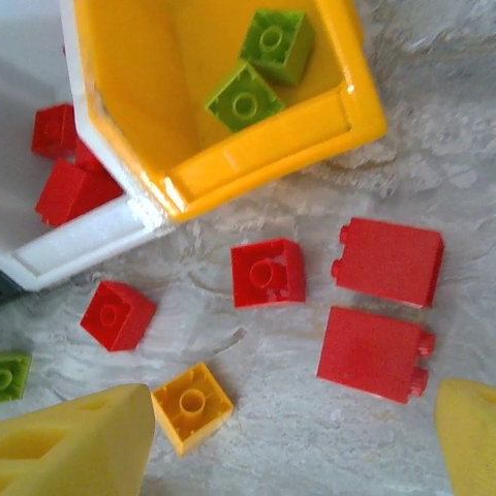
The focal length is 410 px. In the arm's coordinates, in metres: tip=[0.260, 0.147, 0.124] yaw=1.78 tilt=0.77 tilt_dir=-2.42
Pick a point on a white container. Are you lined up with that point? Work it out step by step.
White container: at (11, 59)
Where the gripper would land if lowered vertically: (376, 370)
Gap right in the picture ≈ -0.243 m
Gap up in the picture ≈ 0.211 m
Picture right, in the arm's axes = (cos(yaw), sin(yaw)) = (cos(1.78), sin(1.78)) = (-0.208, 0.978)
Picture up, in the arm's axes = (-sin(yaw), cos(yaw)) = (-0.978, -0.208)
Move = gap right × picture right + gap up × picture up = -0.243 × (-0.208, 0.978) + 0.211 × (-0.978, -0.208) = (-0.156, -0.282) m
New position = tip + move = (0.260, 0.147) + (-0.156, -0.282) = (0.104, -0.135) m
Distance to move = √((-0.156)² + (-0.282)²) = 0.322 m
Lined up (within 0.02 m)? 0.322 ≥ 0.02, so no
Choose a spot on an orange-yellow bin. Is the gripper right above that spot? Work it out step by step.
Orange-yellow bin: at (156, 56)
Where the gripper would land if lowered vertically: (376, 370)
Gap right in the picture ≈ -0.117 m
Gap up in the picture ≈ 0.178 m
Picture right, in the arm's axes = (cos(yaw), sin(yaw)) = (cos(1.78), sin(1.78)) = (-0.208, 0.978)
Picture up, in the arm's axes = (-sin(yaw), cos(yaw)) = (-0.978, -0.208)
Move = gap right × picture right + gap up × picture up = -0.117 × (-0.208, 0.978) + 0.178 × (-0.978, -0.208) = (-0.150, -0.151) m
New position = tip + move = (0.260, 0.147) + (-0.150, -0.151) = (0.110, -0.004) m
Distance to move = √((-0.150)² + (-0.151)²) = 0.213 m
Lined up (within 0.02 m)? 0.213 ≥ 0.02, so no
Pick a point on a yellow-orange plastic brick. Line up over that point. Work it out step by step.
Yellow-orange plastic brick: at (192, 407)
Where the gripper would land if lowered vertically: (376, 370)
Gap right in the picture ≈ -0.102 m
Gap up in the picture ≈ -0.022 m
Picture right, in the arm's axes = (cos(yaw), sin(yaw)) = (cos(1.78), sin(1.78)) = (-0.208, 0.978)
Picture up, in the arm's axes = (-sin(yaw), cos(yaw)) = (-0.978, -0.208)
Move = gap right × picture right + gap up × picture up = -0.102 × (-0.208, 0.978) + (-0.022) × (-0.978, -0.208) = (0.043, -0.095) m
New position = tip + move = (0.260, 0.147) + (0.043, -0.095) = (0.303, 0.052) m
Distance to move = √(0.043² + (-0.095)²) = 0.104 m
Already lined up (within 0.02 m)? 0.104 ≥ 0.02, so no
